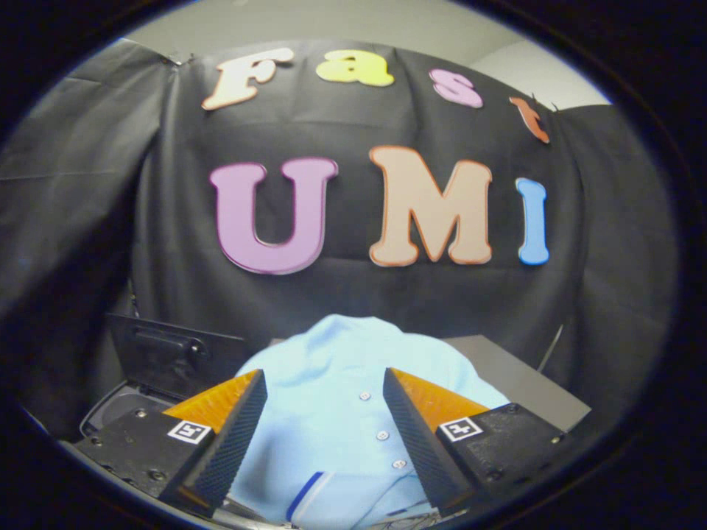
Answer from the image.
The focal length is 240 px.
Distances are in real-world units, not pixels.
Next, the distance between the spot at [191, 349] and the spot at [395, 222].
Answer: roughly 18.6 inches
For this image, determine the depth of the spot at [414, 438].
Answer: roughly 3.0 inches
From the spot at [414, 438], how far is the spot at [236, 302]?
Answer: roughly 20.7 inches
